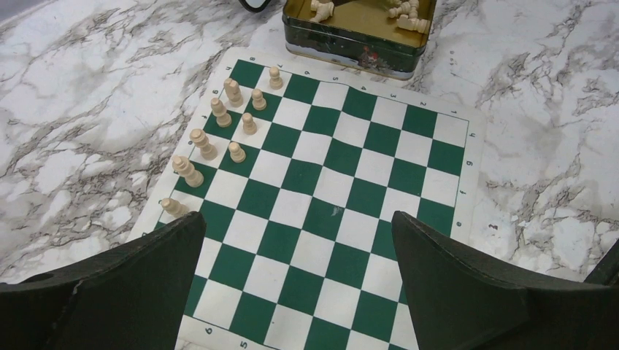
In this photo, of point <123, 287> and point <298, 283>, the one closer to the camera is point <123, 287>.
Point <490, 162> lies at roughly 35.5 cm from the camera.
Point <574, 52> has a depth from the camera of 41.2 cm.
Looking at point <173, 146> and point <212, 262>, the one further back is point <173, 146>.
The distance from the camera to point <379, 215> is 33.2 cm.
